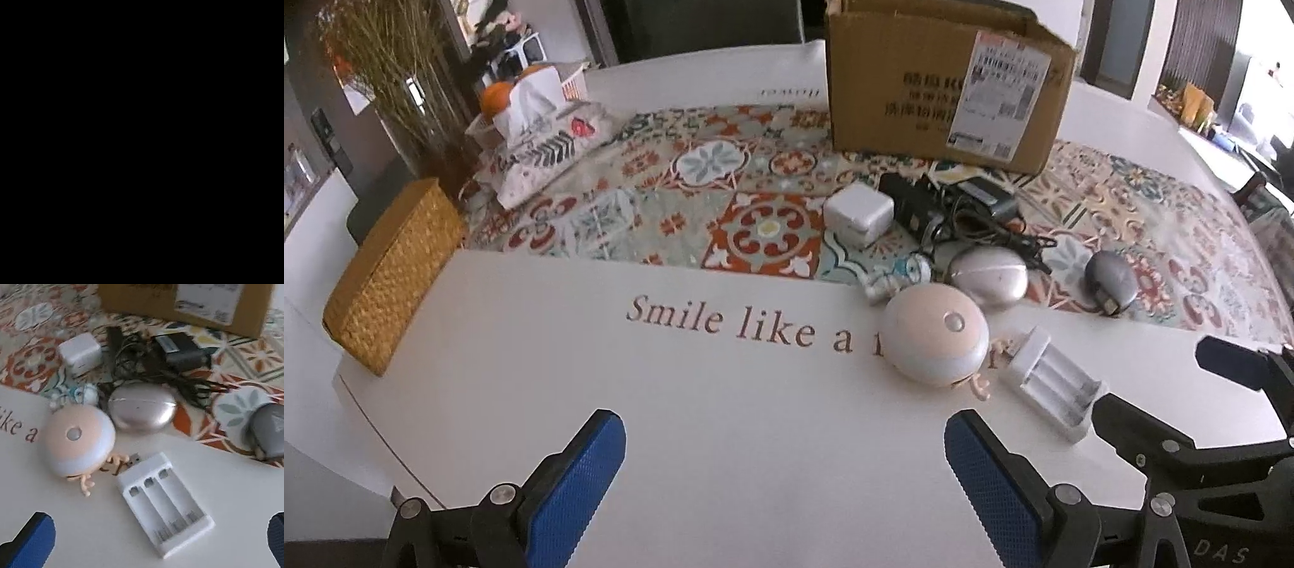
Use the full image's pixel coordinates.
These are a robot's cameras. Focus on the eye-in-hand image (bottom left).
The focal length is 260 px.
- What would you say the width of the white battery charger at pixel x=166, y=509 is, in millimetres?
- 48mm
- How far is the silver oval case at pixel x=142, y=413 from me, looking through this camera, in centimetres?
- 22.6cm
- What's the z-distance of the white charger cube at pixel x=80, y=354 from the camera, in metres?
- 0.270m
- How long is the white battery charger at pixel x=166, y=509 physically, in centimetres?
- 7.6cm
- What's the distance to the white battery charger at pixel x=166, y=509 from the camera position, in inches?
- 8.2in
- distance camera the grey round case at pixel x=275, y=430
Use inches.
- 8.3in
